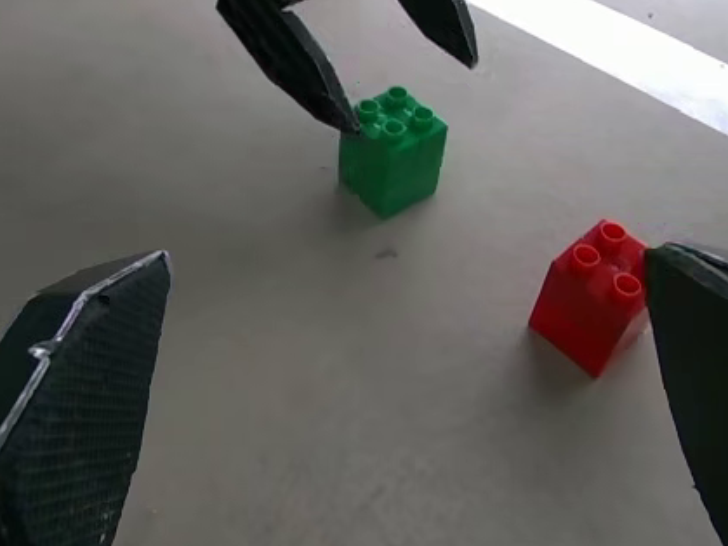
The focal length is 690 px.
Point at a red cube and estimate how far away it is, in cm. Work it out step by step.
Location: (595, 296)
Endpoints: (557, 348), (640, 240)
Span in the image = sqrt((640 - 557)**2 + (348 - 240)**2) = 136 px
Real span ~ 4.6 cm
Distance = focal length * real span / span in the image = 690 * 4.6 / 136 = 23.3 cm
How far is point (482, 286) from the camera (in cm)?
25.4
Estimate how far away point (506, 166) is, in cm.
29.8
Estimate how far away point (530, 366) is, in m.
0.231
